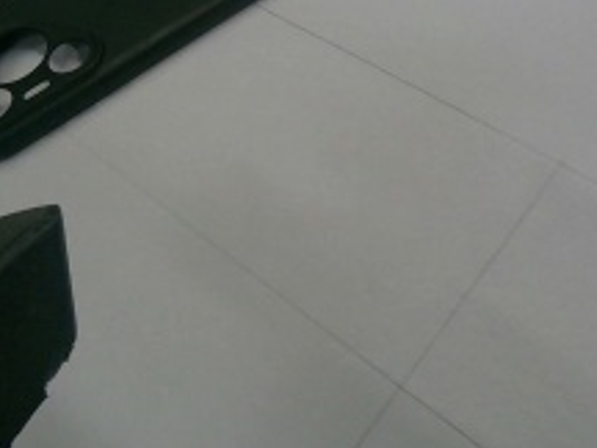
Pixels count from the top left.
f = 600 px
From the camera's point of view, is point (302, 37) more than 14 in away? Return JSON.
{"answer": false}

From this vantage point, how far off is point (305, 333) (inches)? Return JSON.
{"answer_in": 7.4}

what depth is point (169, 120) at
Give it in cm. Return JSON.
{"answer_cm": 23.2}

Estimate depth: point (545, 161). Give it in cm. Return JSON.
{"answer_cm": 20.1}

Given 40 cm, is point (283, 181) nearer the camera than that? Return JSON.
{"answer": true}

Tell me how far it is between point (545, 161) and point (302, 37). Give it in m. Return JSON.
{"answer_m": 0.106}

